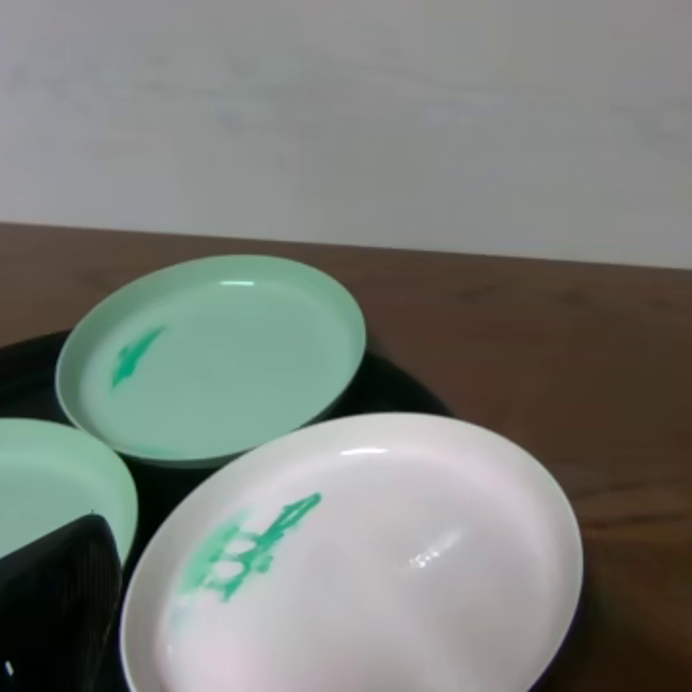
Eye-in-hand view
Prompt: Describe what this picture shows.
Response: Two pale green plates and a white plate with green markings sit on a dark round tray on a brown wooden surface, with a pale wall behind.

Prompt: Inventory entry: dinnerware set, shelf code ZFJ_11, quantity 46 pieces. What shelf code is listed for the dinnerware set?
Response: The shelf code listed is ZFJ_11.

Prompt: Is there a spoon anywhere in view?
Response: No, there isn't.

Prompt: fingertips to the white plate at 356,564 under 10 cm? Return a boolean.
Response: false

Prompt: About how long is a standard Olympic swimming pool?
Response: 50 metres

